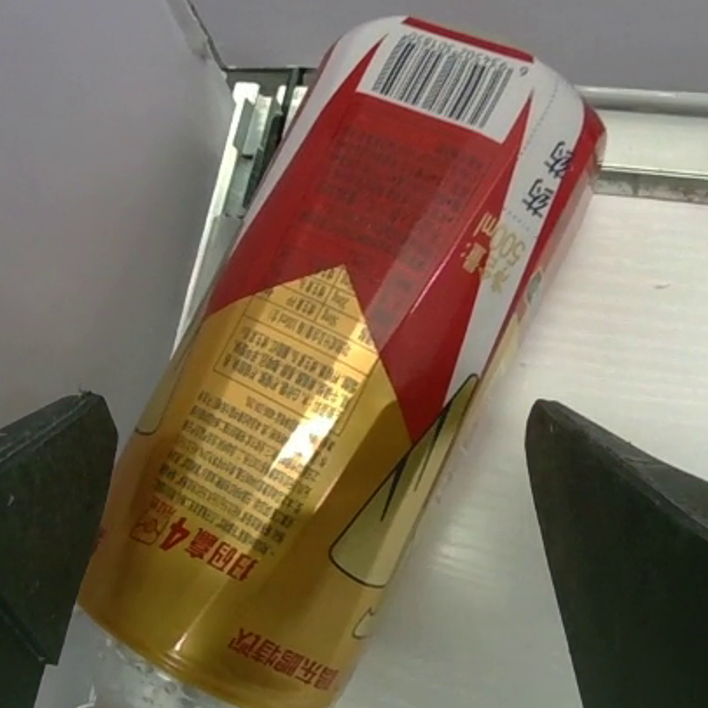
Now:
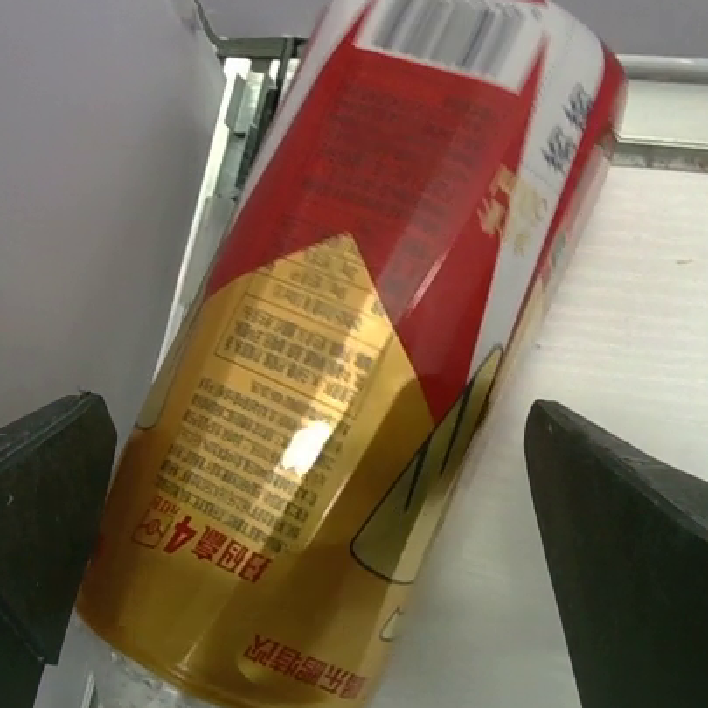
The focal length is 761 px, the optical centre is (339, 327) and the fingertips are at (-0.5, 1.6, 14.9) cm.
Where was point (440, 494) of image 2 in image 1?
[413, 507]
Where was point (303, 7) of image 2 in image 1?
[310, 41]
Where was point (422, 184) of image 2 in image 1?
[410, 223]
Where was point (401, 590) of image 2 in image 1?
[374, 592]
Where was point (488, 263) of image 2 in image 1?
[468, 298]
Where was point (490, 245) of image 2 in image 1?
[470, 283]
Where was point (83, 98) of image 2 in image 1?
[99, 125]
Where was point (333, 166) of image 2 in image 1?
[330, 202]
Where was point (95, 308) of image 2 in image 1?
[105, 319]
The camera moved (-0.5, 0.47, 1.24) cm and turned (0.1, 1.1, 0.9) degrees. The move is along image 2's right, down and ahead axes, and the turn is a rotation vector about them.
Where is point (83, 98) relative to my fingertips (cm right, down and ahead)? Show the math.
Same point in image 1: (99, 125)
Lens distortion: small
With the camera's turn undone = (99, 125) rotated by (-0.1, -1.1, -0.9) degrees = (80, 129)
Disparity in y = 129 - 98 = 31 px
Pixels from centre = 129 - 327 = -198 px
Depth = (focal length * move down - pixels from centre * move ahead) / disparity = (761 * 0.47 - (-198) * 1.24) / 31 = (357.67 - (-245.52)) / 31 = 603.19 / 31 = 19.5 cm
Right of the camera = (x - centre x) * depth / focal length = (83 - 339) * 19.5 / 761 = -6.6 cm
Down from the camera = (y - centre y) * depth / focal length = (98 - 327) * 19.5 / 761 = -5.9 cm
Offset = (right, down, depth) - fingertips = (-6.6, -5.9, 19.5) - (-0.5, 1.6, 14.9) = (-6.1, -7.5, 4.6) cm
Is that point where the fingertips would close? no
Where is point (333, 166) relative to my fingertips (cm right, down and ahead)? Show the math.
Same point in image 1: (330, 202)
Lens distortion: small
With the camera's turn undone = (330, 202) rotated by (-0.1, -1.1, -0.9) degrees = (313, 204)
Disparity in y = 204 - 166 = 38 px
Pixels from centre = 204 - 327 = -123 px
Depth = (focal length * move down - pixels from centre * move ahead) / disparity = (761 * 0.47 - (-123) * 1.24) / 38 = (357.67 - (-152.52)) / 38 = 510.19 / 38 = 13.4 cm
Right of the camera = (x - centre x) * depth / focal length = (333 - 339) * 13.4 / 761 = -0.1 cm
Down from the camera = (y - centre y) * depth / focal length = (166 - 327) * 13.4 / 761 = -2.8 cm
Offset = (right, down, depth) - fingertips = (-0.1, -2.8, 13.4) - (-0.5, 1.6, 14.9) = (0.4, -4.4, -1.5) cm
Is that point where the fingertips would close? no
